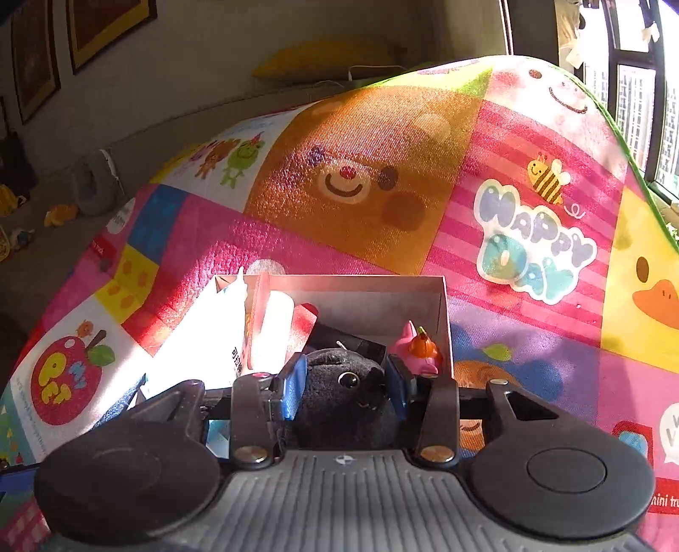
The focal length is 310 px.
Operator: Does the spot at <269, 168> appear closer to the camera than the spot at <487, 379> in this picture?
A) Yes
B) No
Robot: B
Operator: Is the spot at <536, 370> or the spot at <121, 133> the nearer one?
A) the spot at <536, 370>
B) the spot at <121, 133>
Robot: A
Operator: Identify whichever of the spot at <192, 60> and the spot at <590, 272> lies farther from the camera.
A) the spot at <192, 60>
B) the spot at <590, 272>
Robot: A
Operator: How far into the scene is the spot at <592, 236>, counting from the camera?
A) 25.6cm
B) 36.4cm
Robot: A
